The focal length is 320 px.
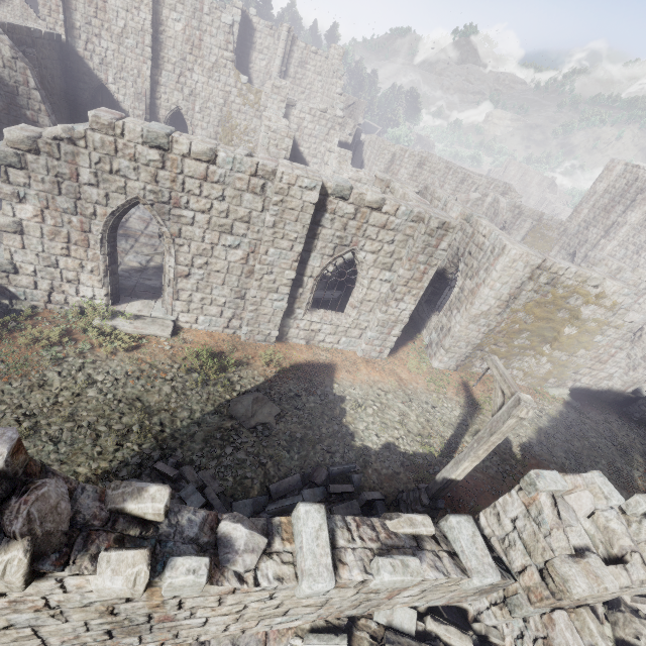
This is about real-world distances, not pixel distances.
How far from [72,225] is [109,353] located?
12.8 ft

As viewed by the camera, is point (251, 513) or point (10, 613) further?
point (251, 513)

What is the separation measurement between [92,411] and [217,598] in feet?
23.1

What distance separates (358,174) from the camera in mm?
19625

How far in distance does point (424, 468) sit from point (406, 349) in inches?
253

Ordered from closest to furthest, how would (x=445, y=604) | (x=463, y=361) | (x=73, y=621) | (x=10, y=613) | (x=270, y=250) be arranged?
(x=10, y=613), (x=73, y=621), (x=445, y=604), (x=270, y=250), (x=463, y=361)

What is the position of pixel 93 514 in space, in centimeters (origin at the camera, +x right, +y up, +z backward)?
(-205, -171, -288)

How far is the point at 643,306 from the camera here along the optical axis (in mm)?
20203

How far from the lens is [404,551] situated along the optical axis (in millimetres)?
4059

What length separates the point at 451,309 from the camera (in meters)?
14.5

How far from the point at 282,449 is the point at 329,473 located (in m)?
1.47

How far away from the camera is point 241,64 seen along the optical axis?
1194 inches

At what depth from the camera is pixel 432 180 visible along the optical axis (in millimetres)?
29578

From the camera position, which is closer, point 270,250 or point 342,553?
point 342,553

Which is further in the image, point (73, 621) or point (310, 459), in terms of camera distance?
point (310, 459)

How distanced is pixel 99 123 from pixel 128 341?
619 centimetres

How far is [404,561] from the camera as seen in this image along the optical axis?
12.0ft

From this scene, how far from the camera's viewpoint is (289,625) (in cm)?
466

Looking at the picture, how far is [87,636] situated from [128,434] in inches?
210

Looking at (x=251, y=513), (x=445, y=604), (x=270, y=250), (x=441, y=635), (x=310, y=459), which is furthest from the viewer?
(x=270, y=250)

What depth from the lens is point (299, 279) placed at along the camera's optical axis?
38.1ft

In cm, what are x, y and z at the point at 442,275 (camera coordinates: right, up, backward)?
(618, 248, -1669)

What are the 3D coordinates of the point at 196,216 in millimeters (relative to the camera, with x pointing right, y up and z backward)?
(-3839, 3227, -9789)
